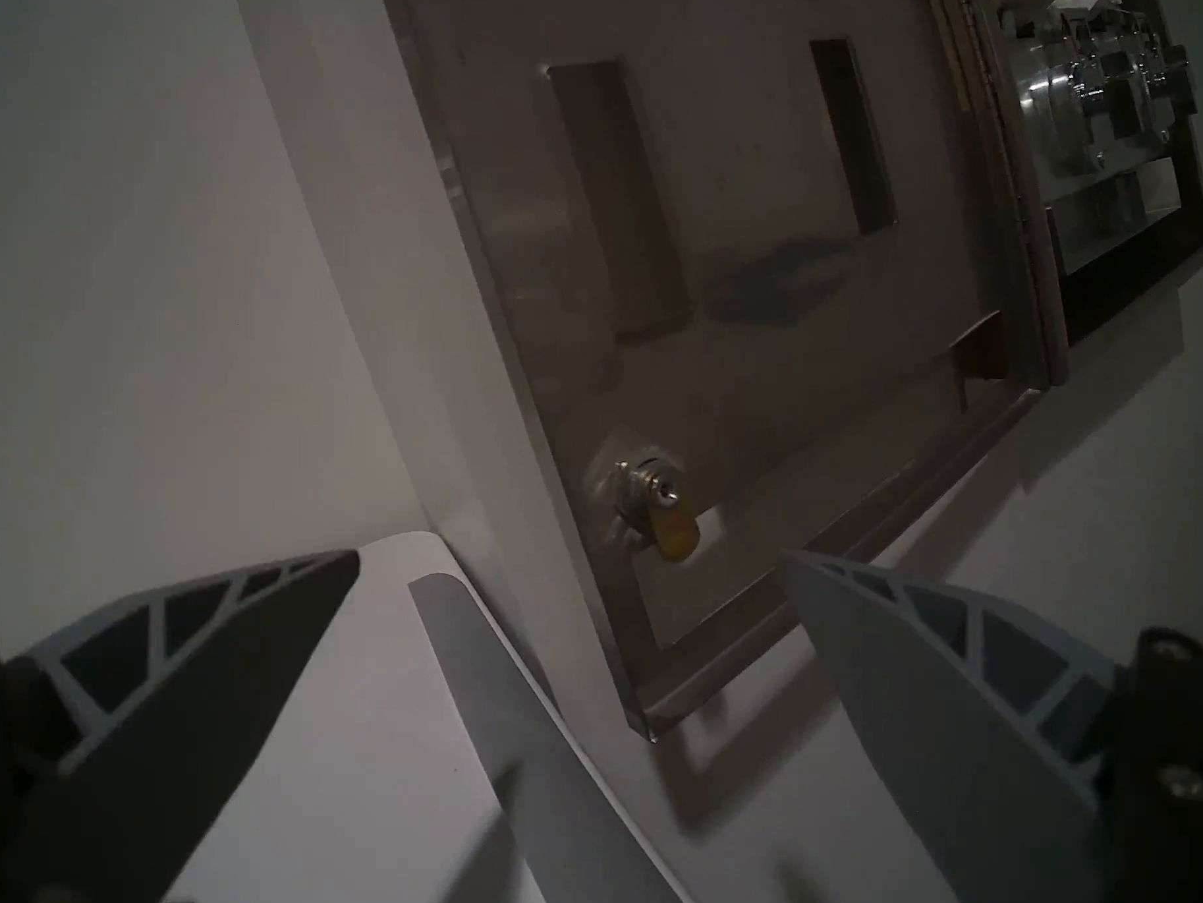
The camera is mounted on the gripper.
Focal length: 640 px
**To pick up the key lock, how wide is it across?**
0.8 inches

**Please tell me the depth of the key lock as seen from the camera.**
7.5 inches

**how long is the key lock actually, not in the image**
1.3 inches

